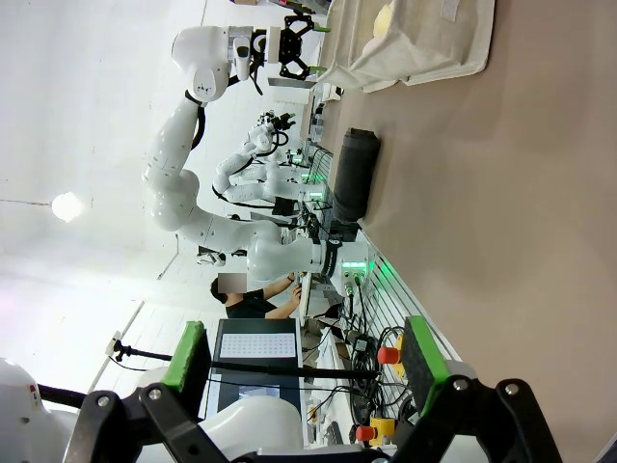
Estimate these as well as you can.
how far is the surface at (66, 48) from the surface at (563, 275) in real life
Answer: 523.4 cm
Next, the distance between the surface at (335, 95) and the surface at (227, 448).
Answer: 215.8 cm
Depth of the surface at (364, 348) from the viewer?
Answer: 99.4 cm
depth of the surface at (271, 414)
Answer: 40.6 cm
Along the viewing direction, how far away is the surface at (563, 275)?
Answer: 22.2 cm
How far is the surface at (335, 95) from me, looking through this camera?
Answer: 214.7 cm
